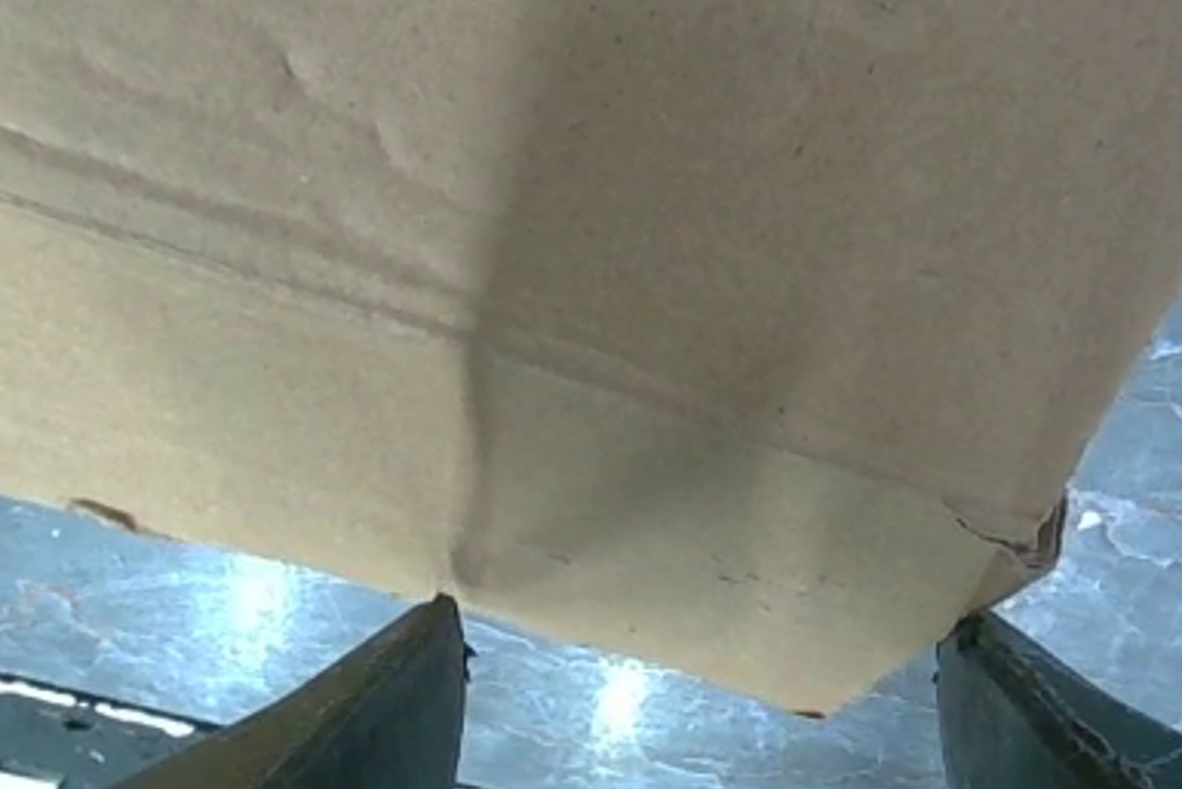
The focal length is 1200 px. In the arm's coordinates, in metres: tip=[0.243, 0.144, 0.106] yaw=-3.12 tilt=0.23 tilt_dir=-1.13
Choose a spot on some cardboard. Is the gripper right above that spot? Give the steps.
Cardboard: at (630, 204)
Going straight down, the gripper lands at: (696, 613)
Offset right in the picture ≈ -0.005 m
Offset up in the picture ≈ 0.059 m
Picture right, in the arm's axes = (cos(yaw), sin(yaw)) = (cos(-3.12), sin(-3.12)) = (-1.000, -0.022)
Picture up, in the arm's axes = (-sin(yaw), cos(yaw)) = (0.022, -1.000)
Move = offset right * picture right + offset up * picture up = -0.005 * (-1.000, -0.022) + 0.059 * (0.022, -1.000) = (0.006, -0.059) m
Target = tip + move = (0.243, 0.144) + (0.006, -0.059) = (0.249, 0.085) m
Length of the move = sqrt(0.006^2 + (-0.059)^2) = 0.059 m
Lined up (within 0.02 m)? 0.059 >= 0.02, so no
